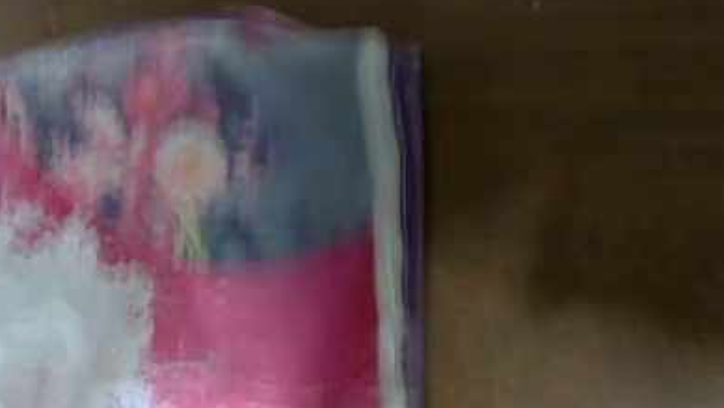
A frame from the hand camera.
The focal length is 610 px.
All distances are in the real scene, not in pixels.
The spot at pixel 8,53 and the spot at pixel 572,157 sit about 214 millimetres from each other.
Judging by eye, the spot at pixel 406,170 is 132 millimetres from the camera.
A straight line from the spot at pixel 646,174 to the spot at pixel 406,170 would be 44 millimetres long.
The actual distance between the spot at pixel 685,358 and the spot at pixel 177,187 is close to 98 millimetres.
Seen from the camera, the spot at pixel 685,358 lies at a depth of 116 millimetres.
